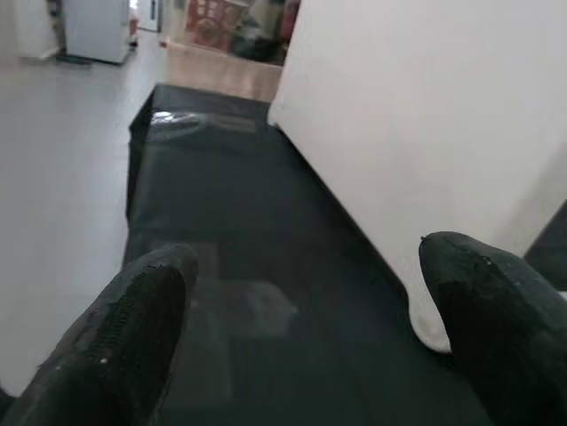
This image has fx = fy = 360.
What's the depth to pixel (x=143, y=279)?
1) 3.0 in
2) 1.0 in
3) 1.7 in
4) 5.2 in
1) 3.0 in
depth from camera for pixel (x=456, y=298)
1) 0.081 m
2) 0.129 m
1) 0.081 m
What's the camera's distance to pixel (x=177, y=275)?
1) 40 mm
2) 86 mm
2) 86 mm
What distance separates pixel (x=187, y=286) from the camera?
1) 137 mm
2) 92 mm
2) 92 mm
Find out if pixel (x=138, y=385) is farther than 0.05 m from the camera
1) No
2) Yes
2) Yes
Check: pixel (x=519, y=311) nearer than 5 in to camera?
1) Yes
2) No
1) Yes
